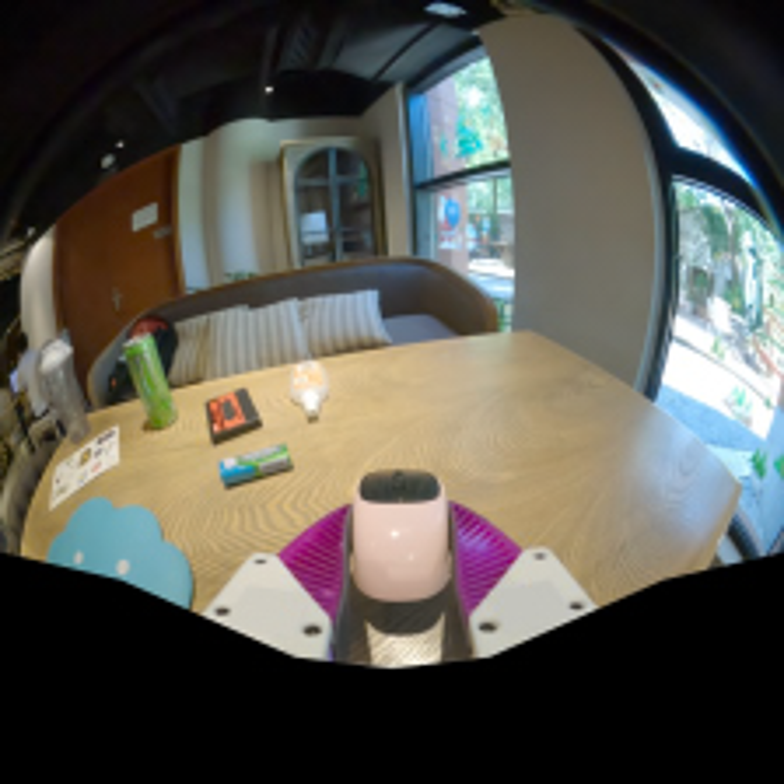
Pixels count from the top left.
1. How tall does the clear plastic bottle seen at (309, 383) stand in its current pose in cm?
Approximately 2.4 centimeters.
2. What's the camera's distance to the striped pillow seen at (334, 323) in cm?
Approximately 118.7 centimeters.
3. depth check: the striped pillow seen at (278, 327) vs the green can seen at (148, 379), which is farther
The striped pillow.
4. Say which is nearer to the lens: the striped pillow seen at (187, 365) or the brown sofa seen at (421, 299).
The striped pillow.
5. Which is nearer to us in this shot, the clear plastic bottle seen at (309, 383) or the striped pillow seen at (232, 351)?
The clear plastic bottle.
